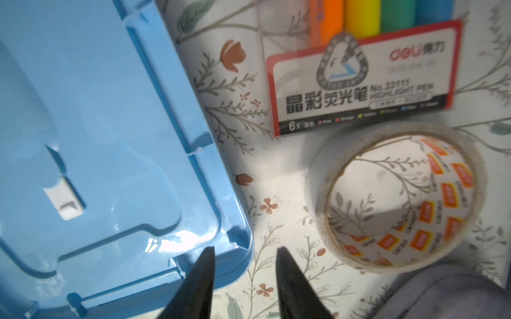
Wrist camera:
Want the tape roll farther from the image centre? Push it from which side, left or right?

left

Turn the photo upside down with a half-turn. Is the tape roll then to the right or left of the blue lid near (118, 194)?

left

